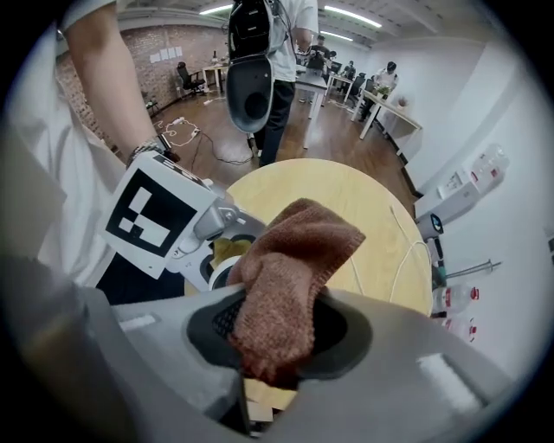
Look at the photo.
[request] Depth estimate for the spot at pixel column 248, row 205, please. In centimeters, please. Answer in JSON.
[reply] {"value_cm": 28.1}
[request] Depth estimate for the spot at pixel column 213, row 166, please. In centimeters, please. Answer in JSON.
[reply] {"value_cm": 139.4}
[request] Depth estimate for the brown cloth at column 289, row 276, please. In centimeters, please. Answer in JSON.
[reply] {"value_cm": 6.9}
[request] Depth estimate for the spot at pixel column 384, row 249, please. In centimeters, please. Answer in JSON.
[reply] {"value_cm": 25.3}
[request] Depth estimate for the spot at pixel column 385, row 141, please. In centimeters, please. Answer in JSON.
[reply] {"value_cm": 219.9}
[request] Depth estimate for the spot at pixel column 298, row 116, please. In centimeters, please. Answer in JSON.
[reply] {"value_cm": 212.2}
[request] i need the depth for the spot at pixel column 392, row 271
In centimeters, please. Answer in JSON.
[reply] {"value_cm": 23.0}
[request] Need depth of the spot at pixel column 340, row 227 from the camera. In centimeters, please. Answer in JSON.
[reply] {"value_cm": 8.0}
